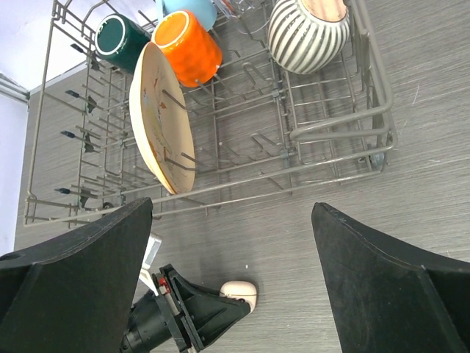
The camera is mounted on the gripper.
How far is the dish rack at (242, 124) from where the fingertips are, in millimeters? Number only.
351
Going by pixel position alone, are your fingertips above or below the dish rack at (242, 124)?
below
